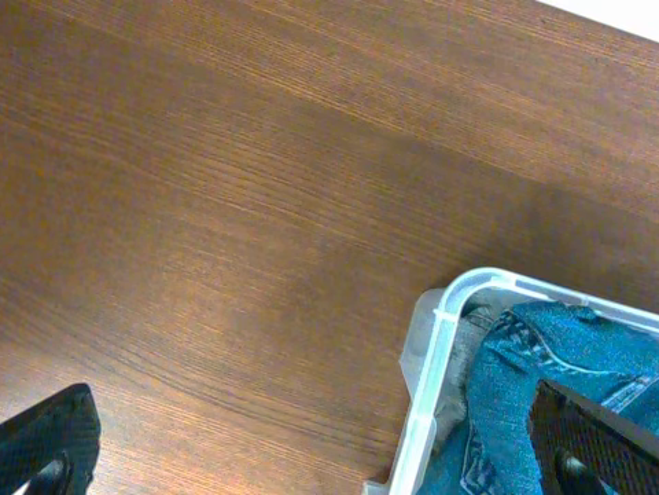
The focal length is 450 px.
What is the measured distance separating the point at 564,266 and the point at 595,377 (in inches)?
5.54

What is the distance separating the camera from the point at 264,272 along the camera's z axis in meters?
0.375

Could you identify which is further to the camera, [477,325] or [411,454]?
[477,325]

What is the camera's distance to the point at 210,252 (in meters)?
0.374

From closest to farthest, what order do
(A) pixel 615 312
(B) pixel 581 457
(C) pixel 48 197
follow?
(B) pixel 581 457 → (A) pixel 615 312 → (C) pixel 48 197

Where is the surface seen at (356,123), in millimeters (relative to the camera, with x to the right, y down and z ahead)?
(22, -106, 382)

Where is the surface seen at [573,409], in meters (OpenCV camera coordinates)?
(0.044, 0.029, 0.081)

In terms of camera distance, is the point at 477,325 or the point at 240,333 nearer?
the point at 477,325

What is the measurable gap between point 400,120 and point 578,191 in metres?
0.165

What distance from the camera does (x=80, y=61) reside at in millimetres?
375

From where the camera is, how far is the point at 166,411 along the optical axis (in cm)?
36.9

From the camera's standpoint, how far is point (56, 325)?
36.8 centimetres

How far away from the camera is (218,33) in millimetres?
380

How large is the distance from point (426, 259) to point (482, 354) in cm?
12.8

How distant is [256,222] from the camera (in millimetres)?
376

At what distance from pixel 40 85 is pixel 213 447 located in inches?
13.45

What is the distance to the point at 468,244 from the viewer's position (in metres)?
0.382
